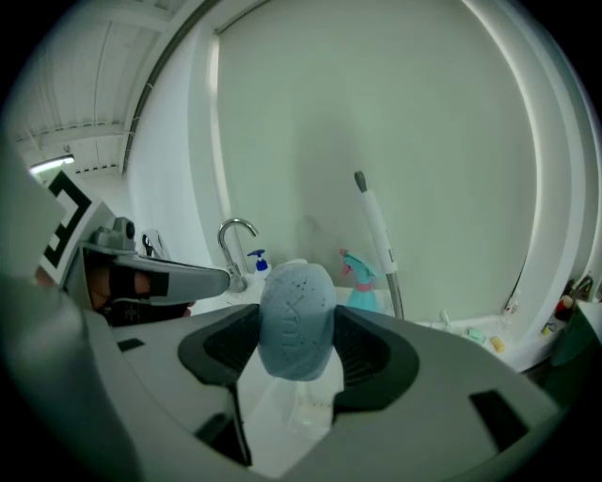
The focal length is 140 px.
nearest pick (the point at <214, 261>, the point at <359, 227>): point at <359, 227>
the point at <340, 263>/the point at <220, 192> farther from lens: point at <220, 192>
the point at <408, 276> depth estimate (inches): 18.0
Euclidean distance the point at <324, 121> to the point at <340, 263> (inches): 21.2
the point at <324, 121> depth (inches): 16.3
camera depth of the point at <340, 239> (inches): 21.1
